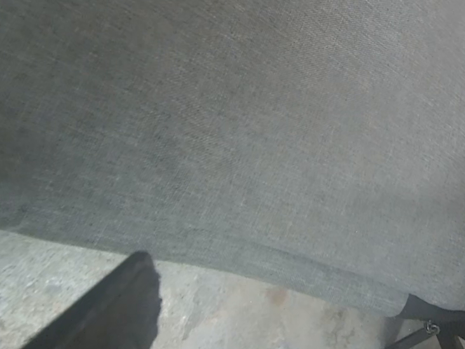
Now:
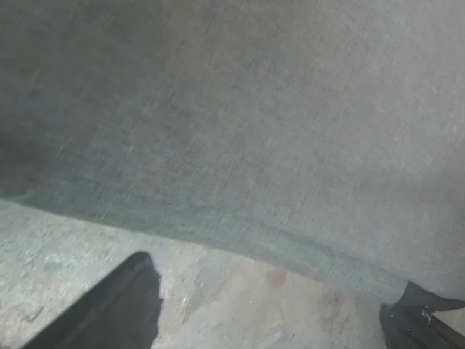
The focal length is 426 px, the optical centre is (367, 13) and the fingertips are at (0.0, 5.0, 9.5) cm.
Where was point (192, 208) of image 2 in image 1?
[182, 231]
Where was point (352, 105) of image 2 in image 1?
[342, 123]
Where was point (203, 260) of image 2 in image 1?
[201, 279]
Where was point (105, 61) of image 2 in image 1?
[88, 98]
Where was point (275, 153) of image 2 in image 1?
[264, 175]
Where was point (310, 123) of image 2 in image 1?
[299, 144]
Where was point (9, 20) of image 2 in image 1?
out of view
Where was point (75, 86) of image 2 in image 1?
[61, 122]
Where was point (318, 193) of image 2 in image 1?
[310, 211]
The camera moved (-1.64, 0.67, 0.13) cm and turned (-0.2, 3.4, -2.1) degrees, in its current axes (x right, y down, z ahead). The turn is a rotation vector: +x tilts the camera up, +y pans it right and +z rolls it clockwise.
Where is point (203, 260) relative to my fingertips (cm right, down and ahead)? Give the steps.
Same point in image 1: (201, 279)
Lens distortion: small
Without the rotation = (201, 279) rotated by (0.2, -3.4, 2.1) degrees = (162, 277)
Disparity in x = 162 − 203 = -41 px
Pixels from centre = 162 − 367 = -205 px
Depth = (focal length × move right − pixels from centre × move ahead) / disparity = (426 × (-1.64) − (-205) × 0.13) / (-41) = (-698.64 − (-26.65)) / (-41) = -671.99 / (-41) = 16.4 cm
Right of the camera ≈ -6.3 cm
Down from the camera ≈ 8.9 cm
Offset = (right, down, depth) − fingertips = (-6.3, 8.9, 16.4) − (0.0, 5.0, 9.5) = (-6.3, 3.9, 6.9) cm
If I closed now, would that point be between the fingertips? no
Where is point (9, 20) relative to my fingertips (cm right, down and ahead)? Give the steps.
Same point in image 1: out of view, so can't triangulate
Estimated depth ≈ 12.1 cm
Right of the camera = (x − centre x) × depth / focal length = (9 − 367) × 12.1 / 426 = -10.2 cm
Down from the camera = (y − centre y) × depth / focal length = (20 − 13) × 12.1 / 426 = 0.2 cm
Offset = (right, down, depth) − fingertips = (-10.2, 0.2, 12.1) − (0.0, 5.0, 9.5) = (-10.2, -4.8, 2.6) cm
If I closed now, would that point be between the fingertips? no
